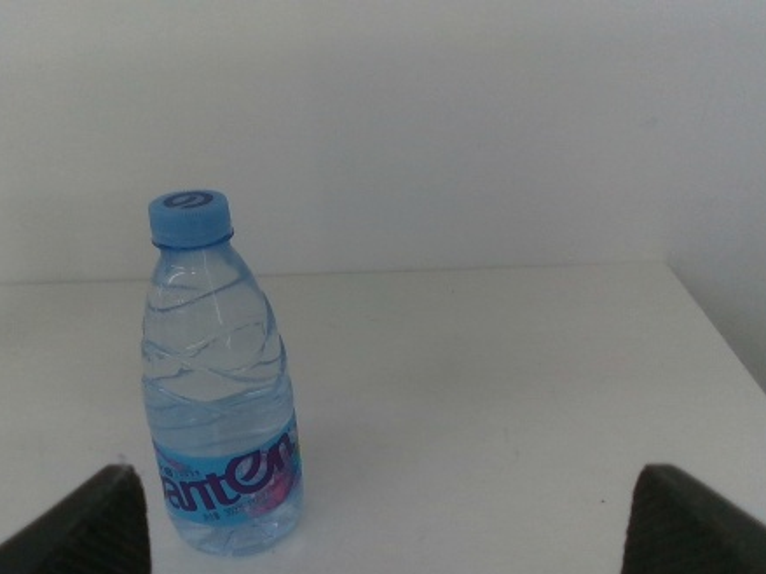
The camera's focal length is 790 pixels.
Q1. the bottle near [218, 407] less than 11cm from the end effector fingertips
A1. no

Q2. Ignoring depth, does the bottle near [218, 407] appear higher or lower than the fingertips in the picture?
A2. higher

